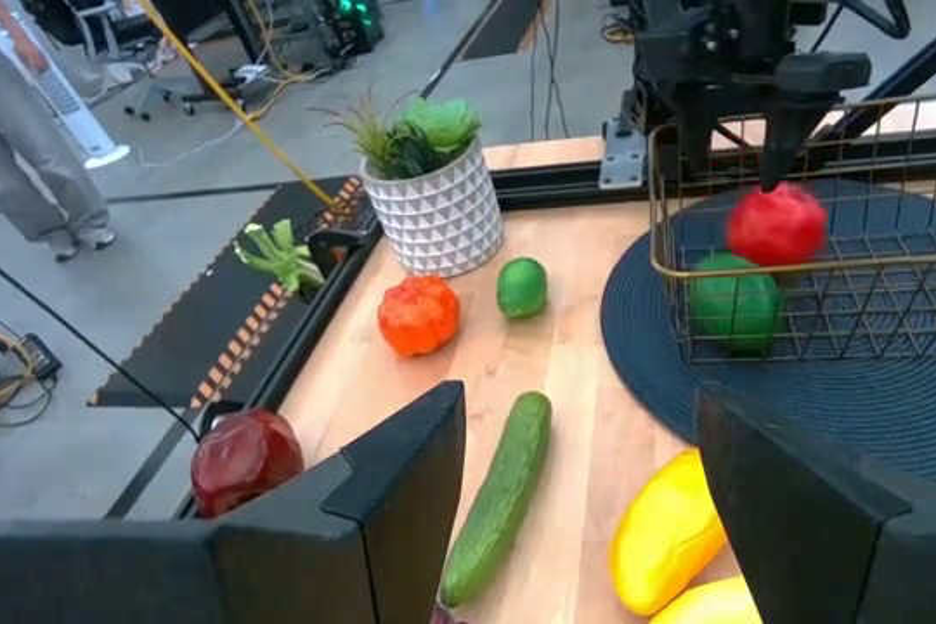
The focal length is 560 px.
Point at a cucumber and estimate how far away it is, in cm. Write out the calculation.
Pixel: (486, 536)
Edge pixels: (477, 492), (525, 513)
Apparent size = √((525 - 477)² + (513 - 492)²) = 52 px
Real size ≈ 3.5 cm
Depth = focal length × real size / apparent size = 560 × 3.5 / 52 = 37.7 cm
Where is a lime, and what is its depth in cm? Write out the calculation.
Pixel: (520, 279)
Edge pixels: (521, 259), (521, 318)
Apparent size = 318 - 259 = 59 px
Real size ≈ 5.7 cm
Depth = focal length × real size / apparent size = 560 × 5.7 / 59 = 54.1 cm
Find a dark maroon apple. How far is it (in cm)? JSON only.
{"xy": [248, 458], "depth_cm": 40.5}
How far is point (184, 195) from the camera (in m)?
3.187
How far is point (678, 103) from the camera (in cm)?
46.2
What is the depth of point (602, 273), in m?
0.581
